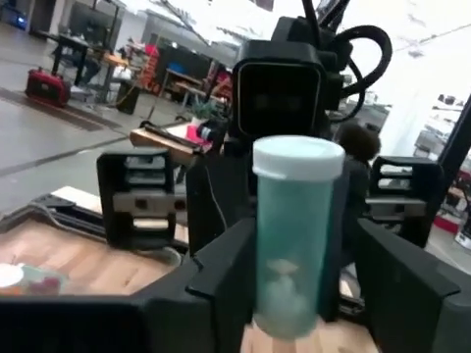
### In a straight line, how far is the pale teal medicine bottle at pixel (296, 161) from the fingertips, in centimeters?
My estimate: 3.4 cm.

